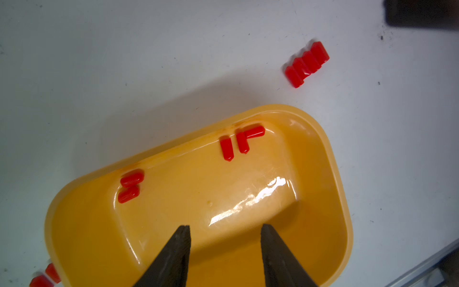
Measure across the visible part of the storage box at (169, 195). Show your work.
Actual span ≈ 24.2 cm
Edge pixels: (56, 195), (345, 195)
Apparent span = 345 − 56 = 289 px
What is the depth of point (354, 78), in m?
0.192
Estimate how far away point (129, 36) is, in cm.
17.8
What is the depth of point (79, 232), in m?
0.155
